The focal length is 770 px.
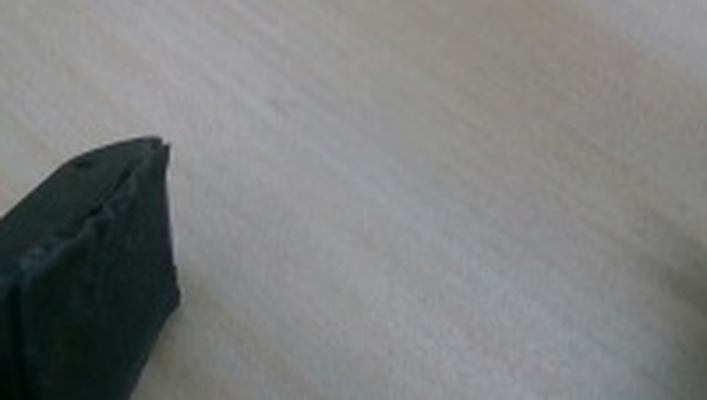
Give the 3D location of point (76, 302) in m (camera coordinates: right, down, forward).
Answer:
(-0.024, 0.009, 0.069)

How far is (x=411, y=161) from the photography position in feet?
0.390

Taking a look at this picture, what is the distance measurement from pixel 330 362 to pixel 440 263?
0.82 inches

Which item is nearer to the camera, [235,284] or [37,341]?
[37,341]

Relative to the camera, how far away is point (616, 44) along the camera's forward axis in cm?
12.7

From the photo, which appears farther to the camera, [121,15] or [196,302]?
[121,15]

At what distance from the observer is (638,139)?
12.0cm

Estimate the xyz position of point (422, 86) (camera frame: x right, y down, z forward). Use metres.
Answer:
(0.011, -0.019, 0.124)

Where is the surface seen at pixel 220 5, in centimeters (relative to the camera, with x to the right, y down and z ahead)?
(-2.3, -3.4, 13.1)

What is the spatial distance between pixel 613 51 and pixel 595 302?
44 mm

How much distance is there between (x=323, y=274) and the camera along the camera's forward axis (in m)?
0.112

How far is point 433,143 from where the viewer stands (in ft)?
0.394

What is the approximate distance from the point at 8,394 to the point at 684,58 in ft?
0.364

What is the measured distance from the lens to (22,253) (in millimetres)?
66

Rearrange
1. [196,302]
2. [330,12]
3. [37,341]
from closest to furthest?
1. [37,341]
2. [196,302]
3. [330,12]

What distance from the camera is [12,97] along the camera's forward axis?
0.407 ft

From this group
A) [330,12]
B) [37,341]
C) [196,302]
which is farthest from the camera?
[330,12]

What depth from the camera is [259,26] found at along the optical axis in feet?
0.425

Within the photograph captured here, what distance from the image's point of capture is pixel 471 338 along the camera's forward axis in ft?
0.354

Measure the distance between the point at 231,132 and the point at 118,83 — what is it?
21mm

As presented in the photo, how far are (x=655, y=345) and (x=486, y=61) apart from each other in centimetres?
5.1

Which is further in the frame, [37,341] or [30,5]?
[30,5]

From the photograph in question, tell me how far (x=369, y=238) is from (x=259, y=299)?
0.70 inches
